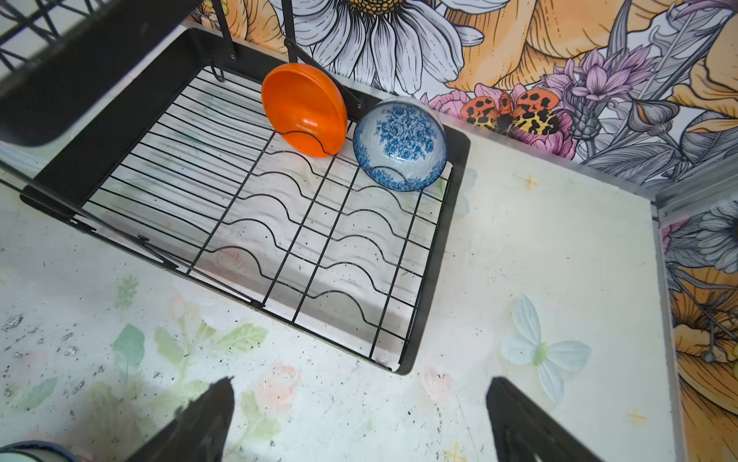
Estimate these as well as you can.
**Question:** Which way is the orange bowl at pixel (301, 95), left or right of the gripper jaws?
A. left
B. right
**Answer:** A.

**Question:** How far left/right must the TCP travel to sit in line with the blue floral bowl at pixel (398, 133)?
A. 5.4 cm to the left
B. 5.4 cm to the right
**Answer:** B.

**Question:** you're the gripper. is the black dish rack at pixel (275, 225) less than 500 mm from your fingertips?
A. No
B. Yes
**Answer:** B.

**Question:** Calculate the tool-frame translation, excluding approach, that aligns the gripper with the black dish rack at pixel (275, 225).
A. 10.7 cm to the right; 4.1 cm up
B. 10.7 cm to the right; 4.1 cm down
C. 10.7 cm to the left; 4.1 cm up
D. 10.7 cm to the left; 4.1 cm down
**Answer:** D.

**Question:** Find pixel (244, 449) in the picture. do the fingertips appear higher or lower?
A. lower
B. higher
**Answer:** B.

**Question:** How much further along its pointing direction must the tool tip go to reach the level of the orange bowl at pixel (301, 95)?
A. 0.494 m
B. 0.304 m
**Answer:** B.

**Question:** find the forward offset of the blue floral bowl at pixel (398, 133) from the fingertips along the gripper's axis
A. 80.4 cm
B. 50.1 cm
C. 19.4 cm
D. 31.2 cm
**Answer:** D.

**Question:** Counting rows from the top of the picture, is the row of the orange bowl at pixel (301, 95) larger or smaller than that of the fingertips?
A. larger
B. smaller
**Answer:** B.

